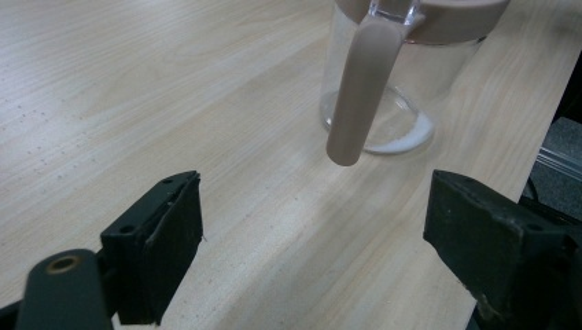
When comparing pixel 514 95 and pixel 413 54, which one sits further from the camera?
pixel 514 95

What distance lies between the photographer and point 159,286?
0.069 meters

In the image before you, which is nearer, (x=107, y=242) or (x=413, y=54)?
(x=107, y=242)

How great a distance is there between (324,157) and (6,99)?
21.8 cm

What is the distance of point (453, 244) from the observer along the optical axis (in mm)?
83

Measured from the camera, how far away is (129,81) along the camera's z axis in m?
0.221

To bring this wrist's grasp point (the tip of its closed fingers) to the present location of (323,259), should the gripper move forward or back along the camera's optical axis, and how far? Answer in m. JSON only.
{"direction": "forward", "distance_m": 0.032}

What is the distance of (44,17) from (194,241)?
309mm

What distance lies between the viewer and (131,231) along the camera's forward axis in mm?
64

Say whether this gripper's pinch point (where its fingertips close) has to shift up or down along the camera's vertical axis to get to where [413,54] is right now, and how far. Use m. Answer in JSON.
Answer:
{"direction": "up", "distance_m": 0.058}

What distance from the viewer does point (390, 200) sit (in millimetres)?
170

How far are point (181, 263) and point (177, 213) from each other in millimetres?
14

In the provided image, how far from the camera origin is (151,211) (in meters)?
0.071

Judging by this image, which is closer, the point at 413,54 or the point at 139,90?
the point at 413,54

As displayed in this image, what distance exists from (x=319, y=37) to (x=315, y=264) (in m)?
0.212

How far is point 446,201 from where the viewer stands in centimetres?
8.6

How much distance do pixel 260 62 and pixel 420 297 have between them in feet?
0.658

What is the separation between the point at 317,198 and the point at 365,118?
58mm

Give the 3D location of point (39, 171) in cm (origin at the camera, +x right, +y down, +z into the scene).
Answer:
(-14.3, 0.3, 16.7)

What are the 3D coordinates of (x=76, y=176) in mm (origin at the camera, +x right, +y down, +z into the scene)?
(-122, 6, 167)

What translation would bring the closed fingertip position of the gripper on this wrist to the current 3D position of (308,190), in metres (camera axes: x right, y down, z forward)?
(0.000, 0.007, 0.058)

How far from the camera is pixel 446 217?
0.282 feet

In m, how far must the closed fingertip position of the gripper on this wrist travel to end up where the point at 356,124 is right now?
0.037

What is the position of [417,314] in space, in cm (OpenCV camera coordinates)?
(5.6, 6.6, 13.2)

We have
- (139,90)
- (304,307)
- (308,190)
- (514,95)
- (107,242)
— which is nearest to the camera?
(107,242)

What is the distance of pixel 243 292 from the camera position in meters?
0.134

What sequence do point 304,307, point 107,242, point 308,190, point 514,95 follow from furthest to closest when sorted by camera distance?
point 514,95
point 308,190
point 304,307
point 107,242
